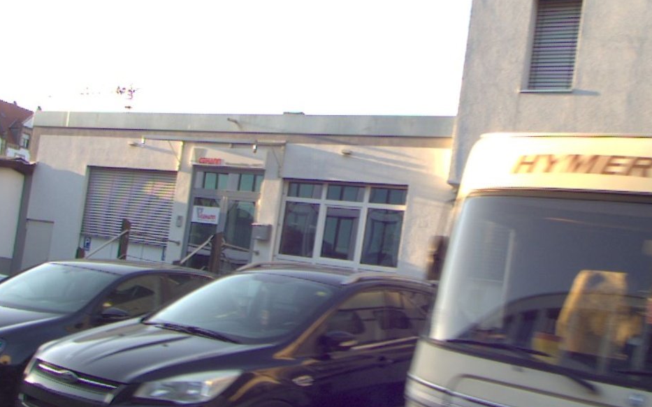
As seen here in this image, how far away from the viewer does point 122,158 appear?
17379 mm

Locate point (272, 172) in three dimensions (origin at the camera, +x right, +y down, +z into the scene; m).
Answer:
(-1.15, -0.63, 15.14)

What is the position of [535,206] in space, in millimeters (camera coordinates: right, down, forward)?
(1023, 15, 3328)

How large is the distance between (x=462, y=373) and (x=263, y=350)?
6.29 feet

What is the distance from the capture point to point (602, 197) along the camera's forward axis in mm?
2910

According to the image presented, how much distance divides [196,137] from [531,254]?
444 inches

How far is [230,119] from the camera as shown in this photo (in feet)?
51.4

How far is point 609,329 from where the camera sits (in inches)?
162

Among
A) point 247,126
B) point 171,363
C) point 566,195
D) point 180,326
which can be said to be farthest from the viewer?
point 247,126

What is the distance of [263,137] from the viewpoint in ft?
50.6

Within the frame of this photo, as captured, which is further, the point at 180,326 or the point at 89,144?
the point at 89,144

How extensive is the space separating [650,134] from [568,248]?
1581 mm

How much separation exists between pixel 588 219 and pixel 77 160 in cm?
1676

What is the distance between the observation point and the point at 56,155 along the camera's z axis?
60.7 feet

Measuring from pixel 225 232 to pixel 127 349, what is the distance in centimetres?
1119

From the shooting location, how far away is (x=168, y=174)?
16.8m

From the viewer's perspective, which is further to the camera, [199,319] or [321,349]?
[199,319]

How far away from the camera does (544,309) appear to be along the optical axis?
5.18 metres

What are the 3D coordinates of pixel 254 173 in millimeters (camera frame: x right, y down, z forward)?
(-1543, -596, 15396)

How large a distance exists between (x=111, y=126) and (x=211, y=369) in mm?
14460

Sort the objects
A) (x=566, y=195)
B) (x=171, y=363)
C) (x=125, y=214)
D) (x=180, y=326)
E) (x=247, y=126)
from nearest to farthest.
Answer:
1. (x=566, y=195)
2. (x=171, y=363)
3. (x=180, y=326)
4. (x=247, y=126)
5. (x=125, y=214)

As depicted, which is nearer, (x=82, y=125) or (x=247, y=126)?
(x=247, y=126)

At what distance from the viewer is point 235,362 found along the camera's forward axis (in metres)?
4.43
